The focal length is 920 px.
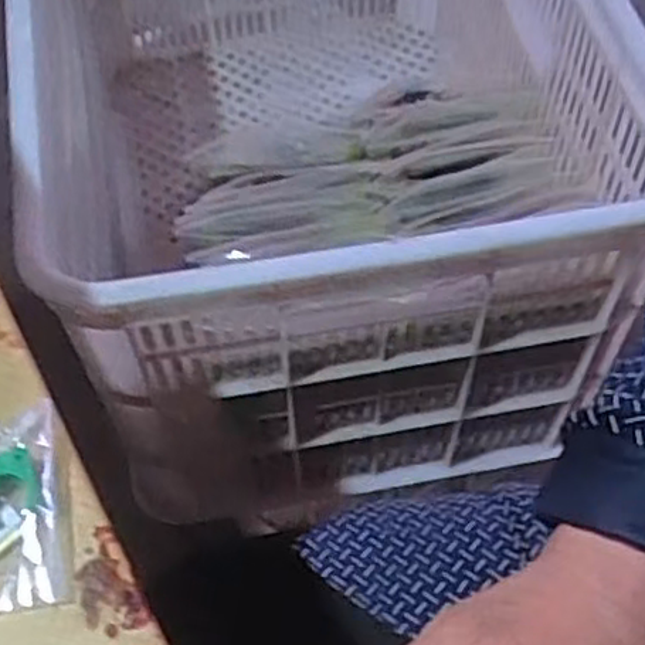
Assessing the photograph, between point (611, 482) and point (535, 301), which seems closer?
point (611, 482)

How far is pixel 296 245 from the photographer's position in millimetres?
680

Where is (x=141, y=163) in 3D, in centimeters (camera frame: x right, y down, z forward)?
(-19.5, -16.8, 102.0)

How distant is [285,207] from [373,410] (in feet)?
0.548

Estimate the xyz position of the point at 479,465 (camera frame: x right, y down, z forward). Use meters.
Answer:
(0.138, 0.126, 0.790)

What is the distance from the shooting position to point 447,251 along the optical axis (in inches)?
21.10

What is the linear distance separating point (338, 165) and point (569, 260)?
0.269 metres

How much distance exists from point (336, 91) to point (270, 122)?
90mm

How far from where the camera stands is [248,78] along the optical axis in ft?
3.543

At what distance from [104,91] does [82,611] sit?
778 millimetres

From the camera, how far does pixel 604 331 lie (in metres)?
0.639

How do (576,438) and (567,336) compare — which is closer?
(576,438)

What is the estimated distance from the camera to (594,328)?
63.8cm

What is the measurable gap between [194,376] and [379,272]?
0.149 meters

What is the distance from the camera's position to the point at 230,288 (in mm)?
530

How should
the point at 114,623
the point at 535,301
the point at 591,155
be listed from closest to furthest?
the point at 114,623 < the point at 535,301 < the point at 591,155

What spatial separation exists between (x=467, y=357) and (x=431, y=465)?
0.179 m

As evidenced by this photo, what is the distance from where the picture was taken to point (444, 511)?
53.7 cm

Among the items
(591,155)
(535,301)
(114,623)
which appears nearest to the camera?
(114,623)

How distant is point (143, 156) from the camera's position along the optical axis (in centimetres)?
102.5

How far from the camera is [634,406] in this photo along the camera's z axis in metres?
0.367

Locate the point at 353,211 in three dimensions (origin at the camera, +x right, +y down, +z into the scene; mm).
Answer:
(24, -81, 701)
